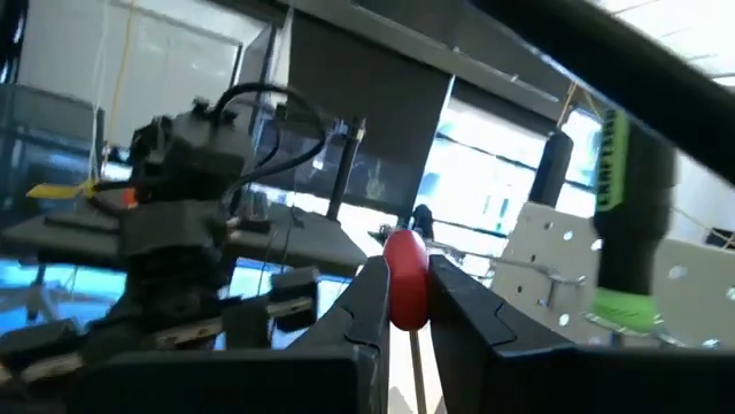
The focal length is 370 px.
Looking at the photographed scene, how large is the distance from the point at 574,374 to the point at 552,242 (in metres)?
0.24

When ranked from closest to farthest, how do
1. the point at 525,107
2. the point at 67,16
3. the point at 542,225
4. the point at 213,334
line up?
the point at 213,334 < the point at 542,225 < the point at 67,16 < the point at 525,107

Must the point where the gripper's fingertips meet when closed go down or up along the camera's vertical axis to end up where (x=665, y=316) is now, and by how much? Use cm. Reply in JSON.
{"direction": "down", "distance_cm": 3.2}

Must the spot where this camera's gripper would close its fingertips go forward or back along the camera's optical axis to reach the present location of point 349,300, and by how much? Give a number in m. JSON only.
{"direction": "back", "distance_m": 0.033}

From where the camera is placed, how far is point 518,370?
50 mm

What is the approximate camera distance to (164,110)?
94.49 inches

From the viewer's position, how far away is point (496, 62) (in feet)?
12.00

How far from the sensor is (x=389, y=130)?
351.8 centimetres

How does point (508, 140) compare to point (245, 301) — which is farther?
point (508, 140)

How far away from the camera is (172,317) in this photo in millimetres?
234

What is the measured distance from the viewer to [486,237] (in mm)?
4106

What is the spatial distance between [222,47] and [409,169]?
6.370 feet

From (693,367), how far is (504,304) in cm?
3.9

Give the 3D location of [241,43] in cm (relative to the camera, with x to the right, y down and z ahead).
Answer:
(-89.7, -111.7, 249.5)

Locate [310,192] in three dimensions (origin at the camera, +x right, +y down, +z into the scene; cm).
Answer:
(-57.9, -14.5, 338.0)

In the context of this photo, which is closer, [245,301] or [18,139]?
[245,301]

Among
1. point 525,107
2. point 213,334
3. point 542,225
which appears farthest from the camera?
point 525,107

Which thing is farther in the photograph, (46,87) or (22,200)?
(46,87)

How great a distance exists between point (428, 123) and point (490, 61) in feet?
2.86

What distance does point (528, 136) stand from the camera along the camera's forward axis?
13.245ft

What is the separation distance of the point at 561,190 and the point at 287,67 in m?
2.38

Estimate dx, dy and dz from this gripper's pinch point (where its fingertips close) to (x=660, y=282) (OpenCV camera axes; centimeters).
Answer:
(12.8, 1.7, 6.9)

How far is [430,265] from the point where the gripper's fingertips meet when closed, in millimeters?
12

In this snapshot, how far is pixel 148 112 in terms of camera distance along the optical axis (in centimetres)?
237.8

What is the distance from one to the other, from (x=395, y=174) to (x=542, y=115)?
5.852 feet

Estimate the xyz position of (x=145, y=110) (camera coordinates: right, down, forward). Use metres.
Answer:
(-1.475, -0.627, 2.370)

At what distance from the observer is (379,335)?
0.06 m
